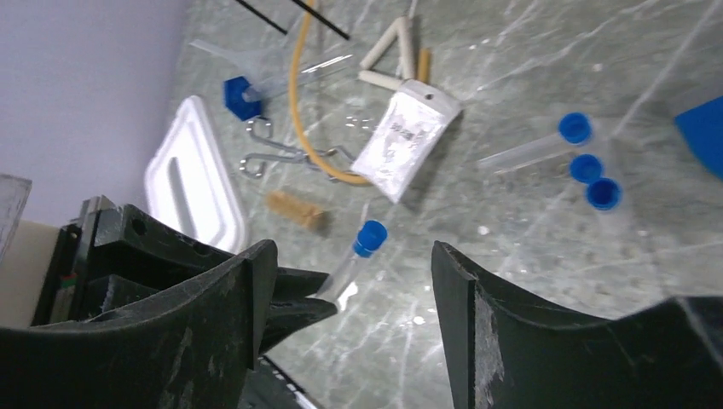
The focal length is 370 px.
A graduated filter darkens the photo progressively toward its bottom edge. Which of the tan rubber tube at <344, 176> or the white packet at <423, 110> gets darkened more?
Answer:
the tan rubber tube
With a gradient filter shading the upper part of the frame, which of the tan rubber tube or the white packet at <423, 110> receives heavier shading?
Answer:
the white packet
